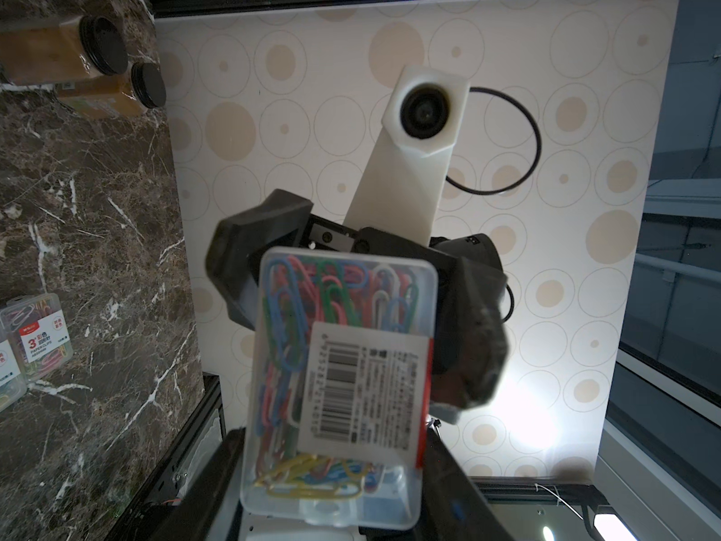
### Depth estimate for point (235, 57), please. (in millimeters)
567

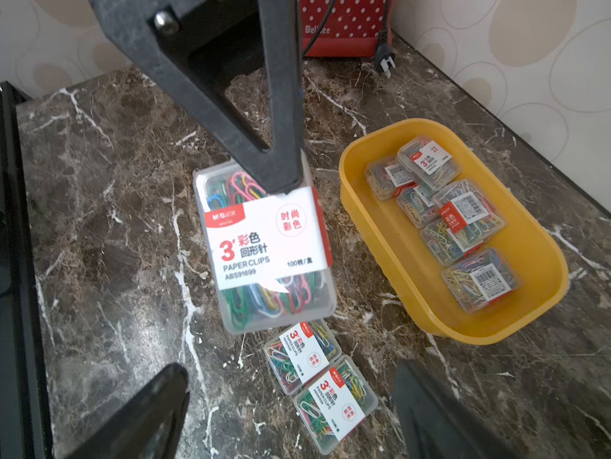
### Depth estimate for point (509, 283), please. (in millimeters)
301

